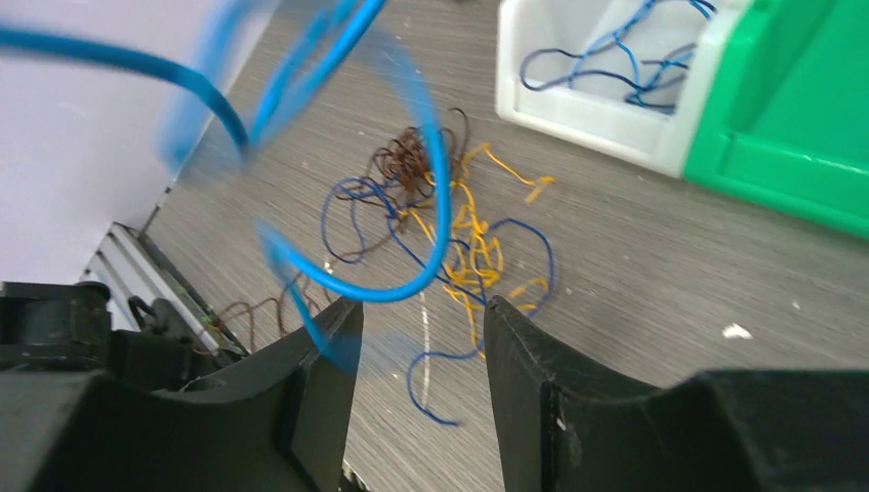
1. For alignment with the white plastic bin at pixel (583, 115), what lateral step should the arm take? A rough figure will do.
right: 0.09 m
2. How far in the gripper's pointing direction does the white plastic bin lie beyond the fingertips? A rough figure will do.
approximately 0.13 m
